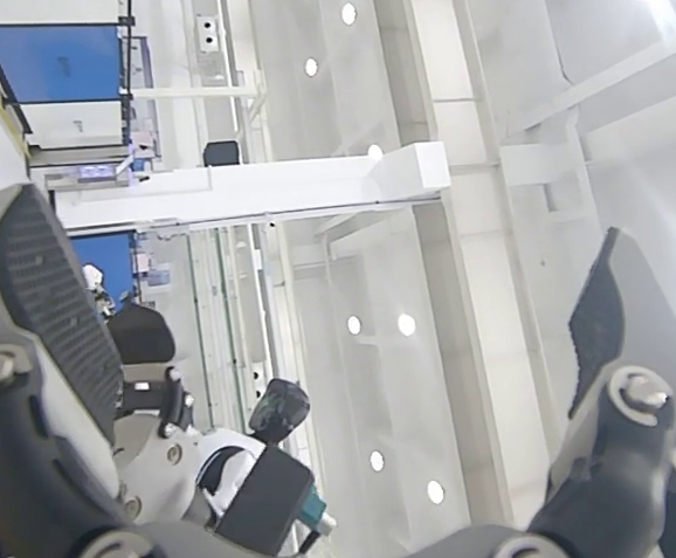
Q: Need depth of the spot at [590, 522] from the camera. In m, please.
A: 0.070 meters
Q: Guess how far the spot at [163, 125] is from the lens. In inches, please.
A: 248.6 inches
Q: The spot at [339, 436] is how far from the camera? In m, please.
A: 7.394 meters
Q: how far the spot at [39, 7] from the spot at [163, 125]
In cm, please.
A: 302.9 centimeters
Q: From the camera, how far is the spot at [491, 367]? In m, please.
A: 5.483 meters
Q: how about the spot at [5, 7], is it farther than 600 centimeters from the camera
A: No
